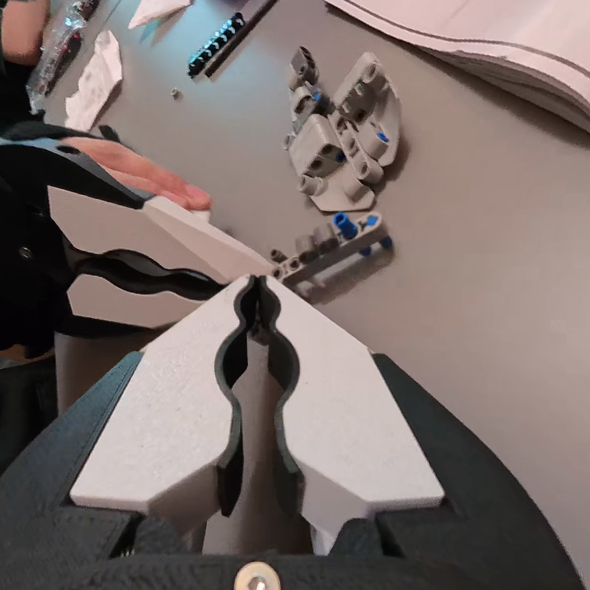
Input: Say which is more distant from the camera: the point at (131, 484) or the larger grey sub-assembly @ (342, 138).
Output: The larger grey sub-assembly @ (342, 138) is deeper.
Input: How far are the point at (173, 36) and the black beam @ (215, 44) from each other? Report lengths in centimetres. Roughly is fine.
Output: 11 centimeters
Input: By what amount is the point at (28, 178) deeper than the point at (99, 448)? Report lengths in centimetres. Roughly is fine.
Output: The point at (28, 178) is farther by 8 centimeters.
